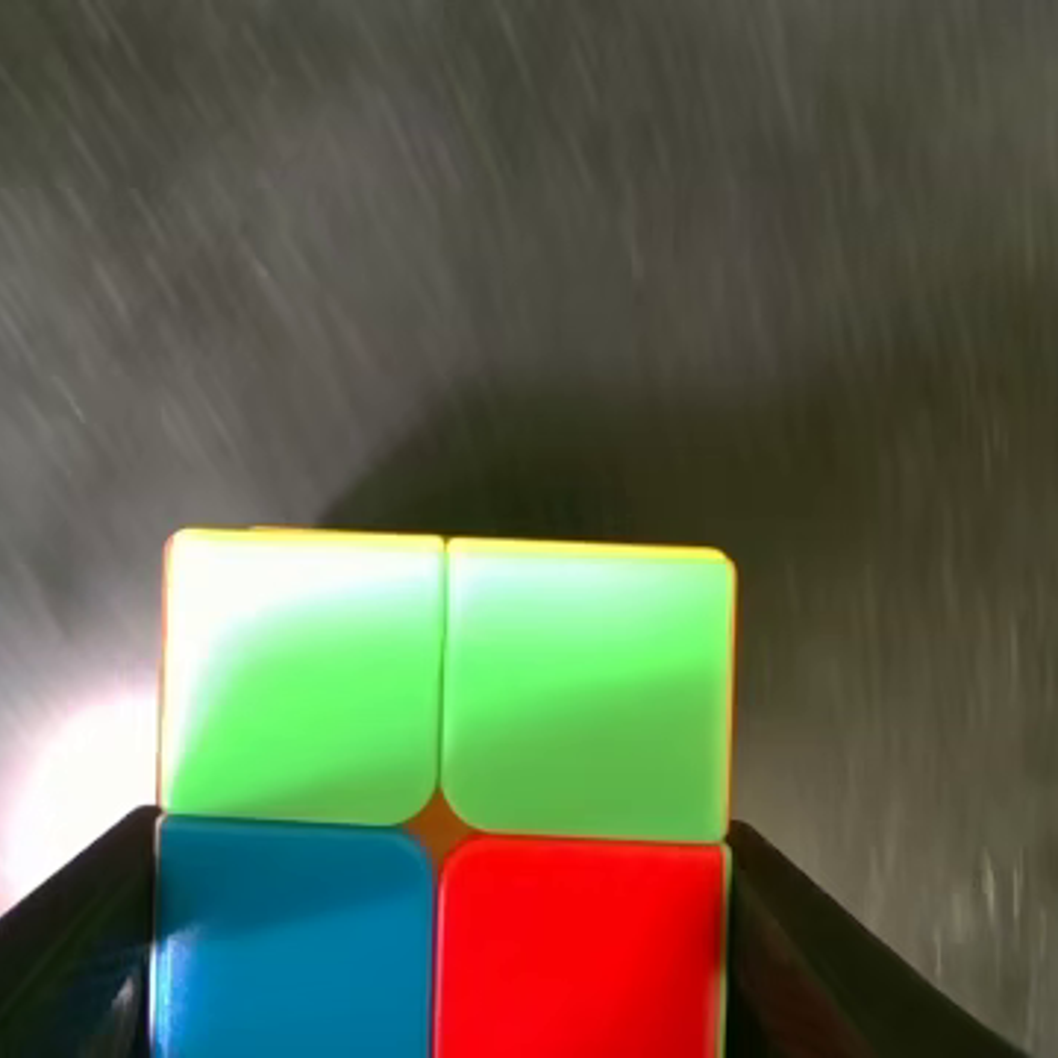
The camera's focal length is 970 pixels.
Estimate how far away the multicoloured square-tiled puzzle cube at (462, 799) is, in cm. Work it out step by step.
Actual size ≈ 4.9 cm
Opposite edges: (159, 791), (726, 807)
Size in pixels = √((726 - 159)² + (807 - 791)²) = 567 px
Distance = focal length · actual size / size in pixels = 970 · 4.9 / 567 = 8.4 cm
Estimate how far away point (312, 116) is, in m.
0.142
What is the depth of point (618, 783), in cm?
8.2
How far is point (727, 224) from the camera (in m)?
0.138
